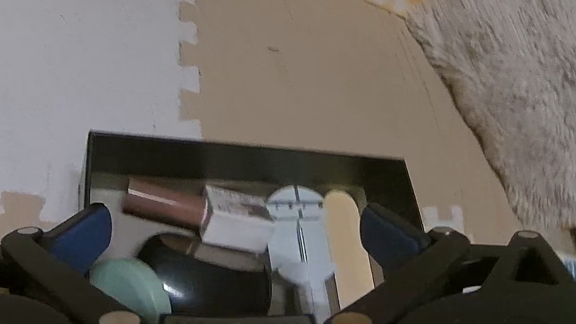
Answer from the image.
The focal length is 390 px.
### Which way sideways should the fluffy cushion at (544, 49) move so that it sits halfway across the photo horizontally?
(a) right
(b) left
b

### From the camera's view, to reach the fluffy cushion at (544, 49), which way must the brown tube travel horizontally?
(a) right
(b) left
a

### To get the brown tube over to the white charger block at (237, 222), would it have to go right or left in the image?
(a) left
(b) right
b

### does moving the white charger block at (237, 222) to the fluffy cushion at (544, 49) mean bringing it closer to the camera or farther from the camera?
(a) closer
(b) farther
b

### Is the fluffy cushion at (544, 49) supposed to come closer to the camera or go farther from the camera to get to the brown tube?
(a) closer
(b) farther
a

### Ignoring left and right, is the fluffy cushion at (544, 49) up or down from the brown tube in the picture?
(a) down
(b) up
b

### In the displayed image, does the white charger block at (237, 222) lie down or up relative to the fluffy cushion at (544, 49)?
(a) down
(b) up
a

